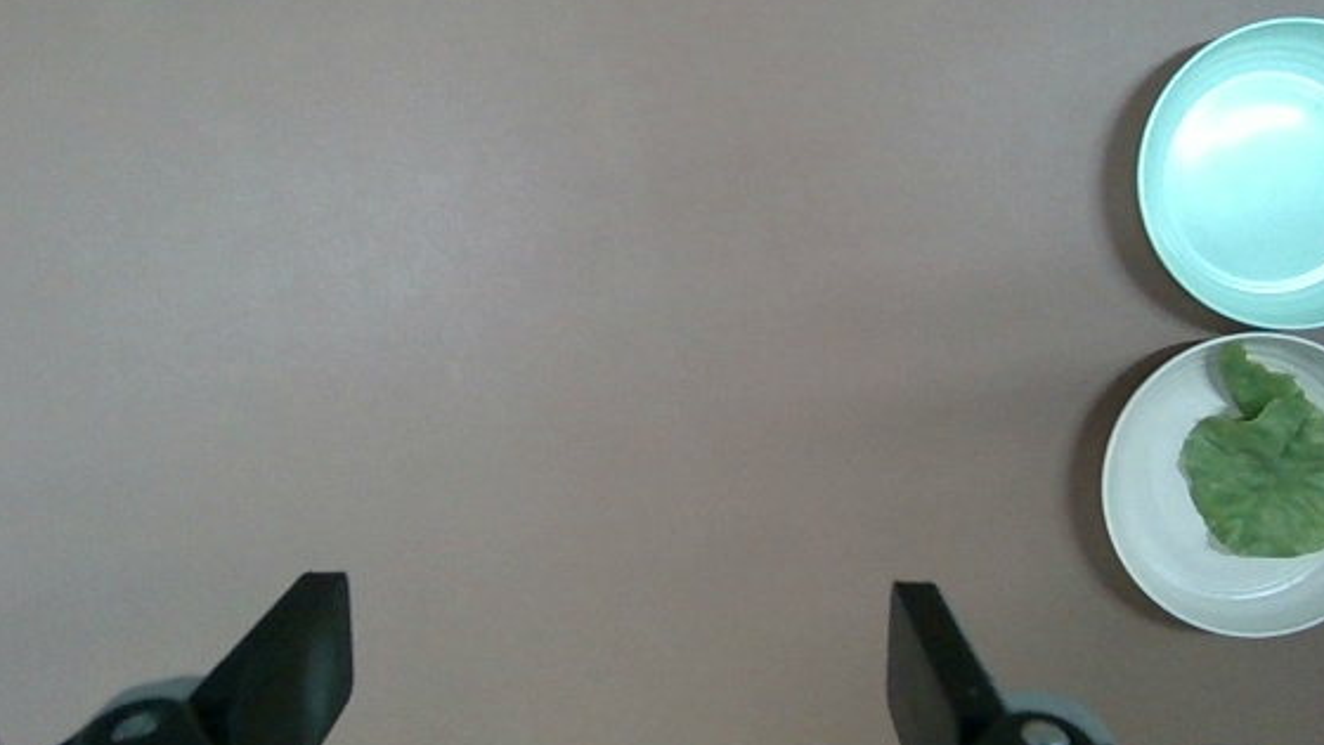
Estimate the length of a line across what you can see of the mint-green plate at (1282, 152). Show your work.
Actual size ≈ 19.7 cm
Edge pixels: (1282, 20), (1282, 327)
Apparent size = 327 − 20 = 307 px
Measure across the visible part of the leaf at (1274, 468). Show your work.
Actual size ≈ 11.4 cm
Edge pixels: (1238, 555), (1305, 396)
Apparent size = √((1305 − 1238)² + (555 − 396)²) = 173 px
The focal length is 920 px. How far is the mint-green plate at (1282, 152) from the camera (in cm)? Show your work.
Distance from the camera = focal length × actual size / apparent size = 920 × 19.7 / 307 = 59.0 cm
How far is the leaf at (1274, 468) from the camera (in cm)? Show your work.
Distance from the camera = focal length × actual size / apparent size = 920 × 11.4 / 173 = 60.6 cm
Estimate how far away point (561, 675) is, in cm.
61.4
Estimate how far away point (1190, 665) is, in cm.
61.2
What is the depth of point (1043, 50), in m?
0.600
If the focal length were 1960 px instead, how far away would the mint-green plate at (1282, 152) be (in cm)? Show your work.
Distance from the camera = focal length × actual size / apparent size = 1960 × 19.7 / 307 = 125.8 cm
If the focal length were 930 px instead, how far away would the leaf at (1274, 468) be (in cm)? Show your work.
Distance from the camera = focal length × actual size / apparent size = 930 × 11.4 / 173 = 61.3 cm
